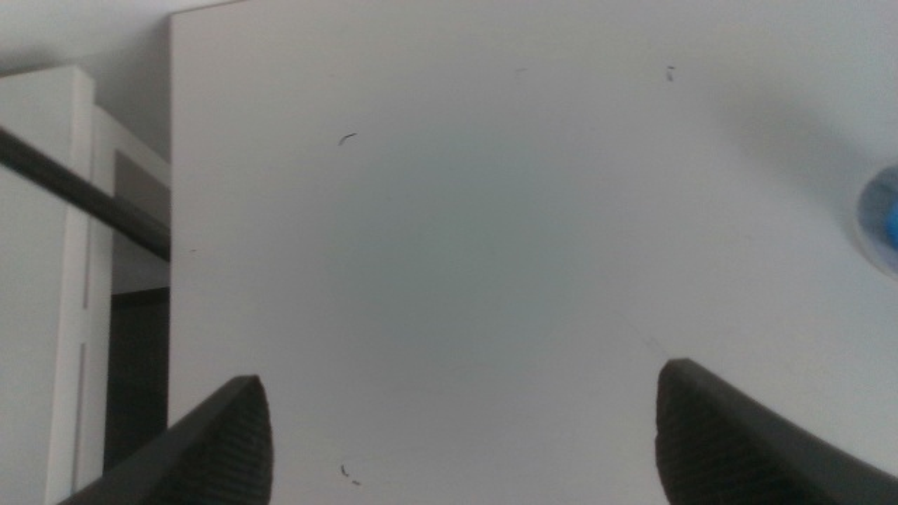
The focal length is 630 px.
[request] Along the direction of approach, how far does the cup near x=884, y=222 lie ahead of the tips, in centimeters?
[reply] About 29.5 cm along the axis.
[request] The cup near x=884, y=222 sideways from the fingers: how far, in centimeters?
[reply] Roughly 28.1 cm right for the cup near x=884, y=222.
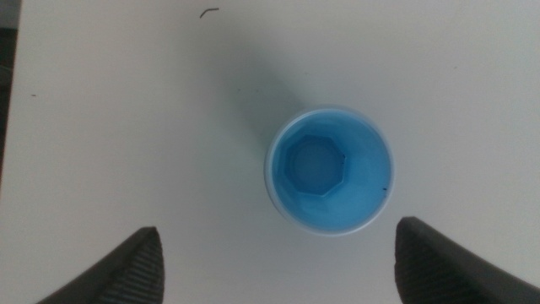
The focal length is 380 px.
[request] Along the direction of approach, how far does the cup near x=329, y=169 lie ahead of the tips, in centimeters?
[reply] About 16.0 cm along the axis.
[request] The cup near x=329, y=169 sideways from the fingers: how far, in centimeters?
[reply] Roughly 4.1 cm right for the cup near x=329, y=169.
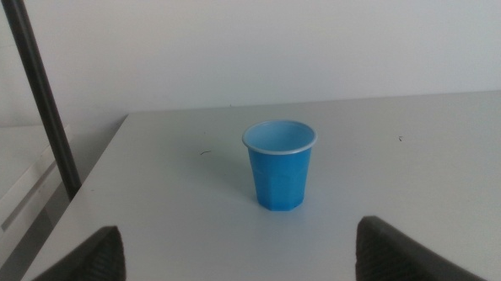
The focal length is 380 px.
[request] Along the direction of approach, how far does the dark slanted pole lie ahead of the tips, in centimeters?
[reply] About 34.7 cm along the axis.
[request] The dark slanted pole sideways from the fingers: how far, in centimeters?
[reply] Roughly 22.5 cm left for the dark slanted pole.
